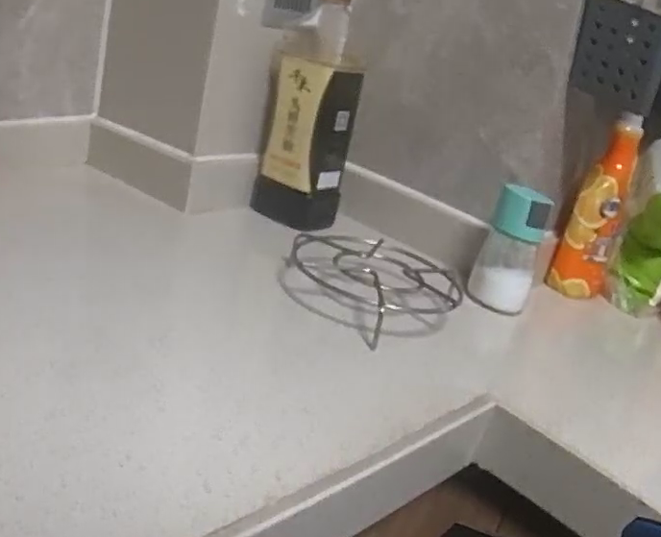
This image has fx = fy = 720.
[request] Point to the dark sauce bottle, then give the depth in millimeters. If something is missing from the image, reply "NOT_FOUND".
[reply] (309, 131), 721 mm
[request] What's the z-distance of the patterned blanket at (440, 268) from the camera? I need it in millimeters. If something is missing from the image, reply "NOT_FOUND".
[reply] NOT_FOUND
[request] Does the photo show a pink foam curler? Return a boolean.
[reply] false
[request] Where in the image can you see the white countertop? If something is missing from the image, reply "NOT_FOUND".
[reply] (21, 361)
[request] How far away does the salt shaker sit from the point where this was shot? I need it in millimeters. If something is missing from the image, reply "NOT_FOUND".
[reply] 666 mm
